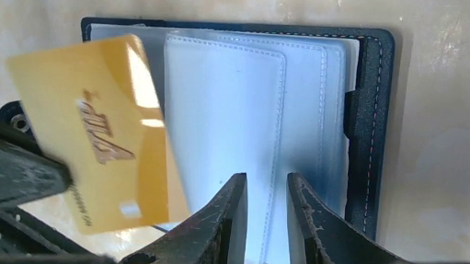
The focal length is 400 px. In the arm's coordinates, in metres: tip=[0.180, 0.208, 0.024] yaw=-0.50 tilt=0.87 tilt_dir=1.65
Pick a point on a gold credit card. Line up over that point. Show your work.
Gold credit card: pixel (86, 90)
Where the gripper would land: (276, 176)
Gap right in the image ≈ -0.072 m
Gap up in the image ≈ 0.032 m
Image right, in the arm's axes = (cos(yaw), sin(yaw)) = (cos(-0.50), sin(-0.50)) = (0.878, -0.479)
Image up, in the arm's axes = (-sin(yaw), cos(yaw)) = (0.479, 0.878)
Move = gap right × image right + gap up × image up = -0.072 × (0.878, -0.479) + 0.032 × (0.479, 0.878) = (-0.048, 0.063) m
Target = tip + move = (0.180, 0.208) + (-0.048, 0.063) = (0.132, 0.271) m
Length of the move = √((-0.048)² + 0.063²) = 0.079 m
Lined up to begin with (within 0.02 m)? 0.079 ≥ 0.02, so no
